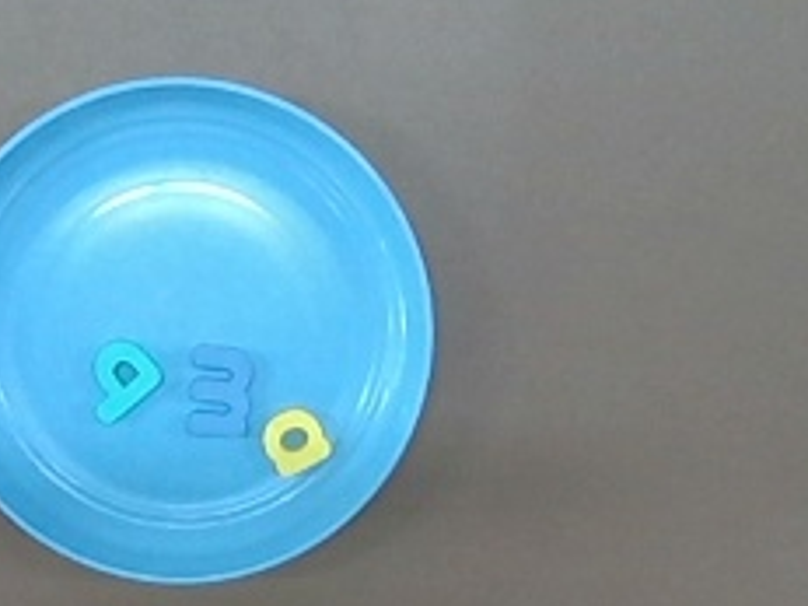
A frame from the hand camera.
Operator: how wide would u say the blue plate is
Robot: 19.6 centimetres.
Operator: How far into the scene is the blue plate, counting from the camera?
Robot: 54.5 centimetres.
